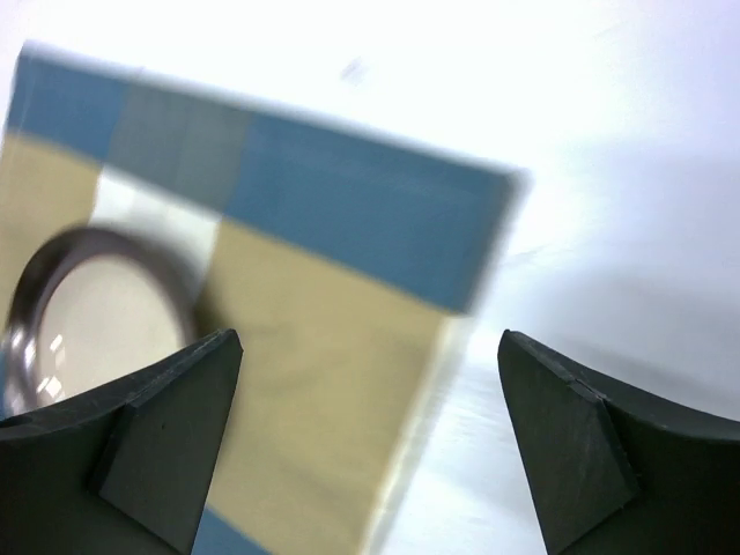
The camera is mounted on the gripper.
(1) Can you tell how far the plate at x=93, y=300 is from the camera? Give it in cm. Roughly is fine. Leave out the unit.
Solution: 36
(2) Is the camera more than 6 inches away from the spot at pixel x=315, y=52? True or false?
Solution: True.
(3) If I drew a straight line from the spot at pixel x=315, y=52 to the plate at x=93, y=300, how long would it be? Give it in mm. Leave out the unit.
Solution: 258
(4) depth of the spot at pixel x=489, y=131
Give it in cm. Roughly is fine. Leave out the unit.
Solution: 25
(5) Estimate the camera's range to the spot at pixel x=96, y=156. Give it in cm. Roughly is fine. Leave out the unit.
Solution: 38
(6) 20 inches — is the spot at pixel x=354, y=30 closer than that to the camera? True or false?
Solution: True.
